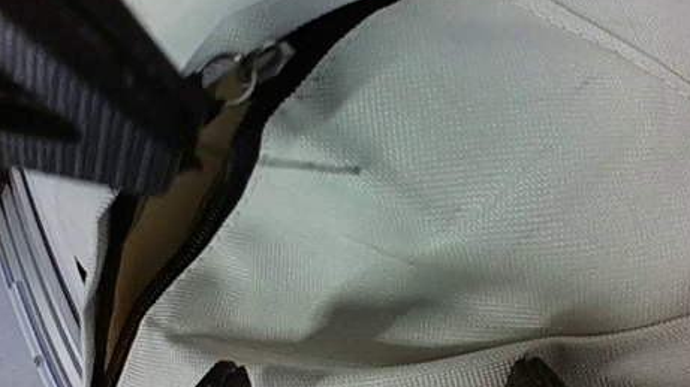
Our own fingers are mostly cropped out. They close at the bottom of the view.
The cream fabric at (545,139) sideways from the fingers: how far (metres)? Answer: Right by 0.029 m
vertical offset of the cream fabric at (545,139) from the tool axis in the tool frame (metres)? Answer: Up by 0.042 m
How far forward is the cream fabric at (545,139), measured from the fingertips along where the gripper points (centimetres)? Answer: 2.4 cm
